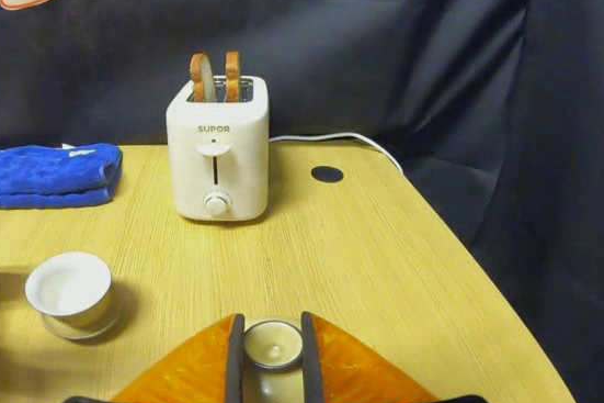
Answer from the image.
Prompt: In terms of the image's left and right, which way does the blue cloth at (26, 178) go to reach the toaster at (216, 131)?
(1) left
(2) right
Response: 2

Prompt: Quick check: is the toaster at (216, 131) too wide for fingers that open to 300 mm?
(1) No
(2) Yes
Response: 1

